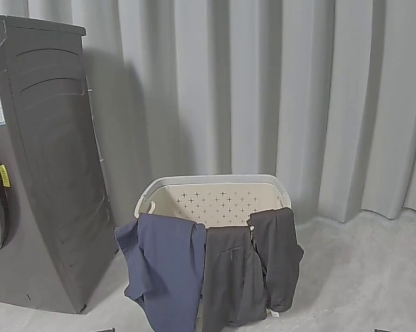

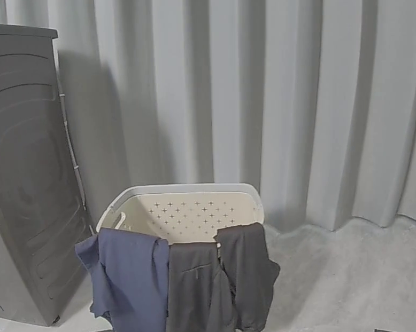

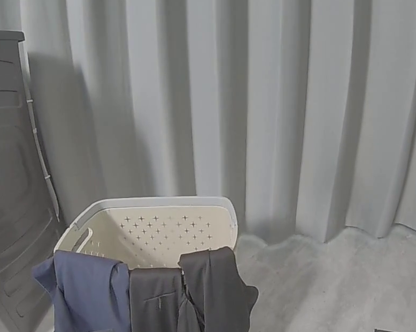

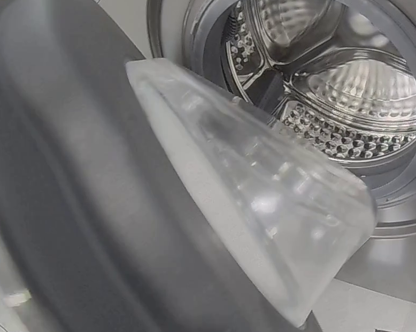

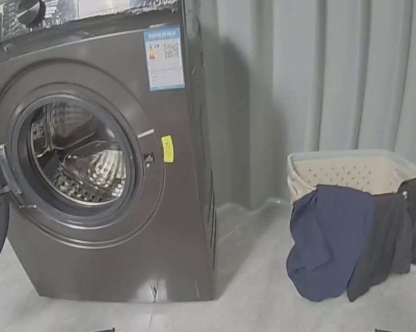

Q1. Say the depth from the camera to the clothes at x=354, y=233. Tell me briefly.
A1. 61.5 cm, roughly.

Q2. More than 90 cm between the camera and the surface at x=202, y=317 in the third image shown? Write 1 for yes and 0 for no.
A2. 0

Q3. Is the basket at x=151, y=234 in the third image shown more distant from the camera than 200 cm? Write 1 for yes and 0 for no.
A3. 0

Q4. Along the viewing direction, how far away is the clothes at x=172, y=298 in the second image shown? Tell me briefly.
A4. I'd estimate 56.6 cm.

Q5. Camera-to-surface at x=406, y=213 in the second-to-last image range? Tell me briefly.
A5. Around 29.9 cm.

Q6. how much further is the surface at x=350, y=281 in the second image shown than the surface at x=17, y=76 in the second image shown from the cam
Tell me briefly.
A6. I'd say 16.5 cm.

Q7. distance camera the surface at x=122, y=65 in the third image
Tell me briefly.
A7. Roughly 92.7 cm.

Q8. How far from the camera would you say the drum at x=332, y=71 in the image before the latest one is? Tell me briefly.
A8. Around 55.0 cm.

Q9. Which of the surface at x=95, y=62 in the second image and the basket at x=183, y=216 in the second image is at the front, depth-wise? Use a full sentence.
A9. Pretty sure it's the basket at x=183, y=216 in the second image.

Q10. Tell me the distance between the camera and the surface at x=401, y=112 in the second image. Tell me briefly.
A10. Its depth is about 91.1 cm.

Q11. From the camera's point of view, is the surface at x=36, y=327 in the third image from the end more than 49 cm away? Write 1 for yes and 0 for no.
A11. 1

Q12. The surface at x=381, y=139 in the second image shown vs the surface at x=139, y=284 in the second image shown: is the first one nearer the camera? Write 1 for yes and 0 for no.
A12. 0

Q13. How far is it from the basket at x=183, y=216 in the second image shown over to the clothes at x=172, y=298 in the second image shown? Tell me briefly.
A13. roughly 29.4 cm

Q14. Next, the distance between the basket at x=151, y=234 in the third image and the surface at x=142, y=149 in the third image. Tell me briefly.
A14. Straight line: 37.8 cm.

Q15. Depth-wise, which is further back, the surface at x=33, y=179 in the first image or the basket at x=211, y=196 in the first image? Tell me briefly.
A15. The basket at x=211, y=196 in the first image is further.

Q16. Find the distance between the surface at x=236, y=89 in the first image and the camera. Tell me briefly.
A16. It's about 104.9 cm away.

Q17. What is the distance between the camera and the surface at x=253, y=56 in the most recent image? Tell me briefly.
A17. Looks like 97.8 cm.

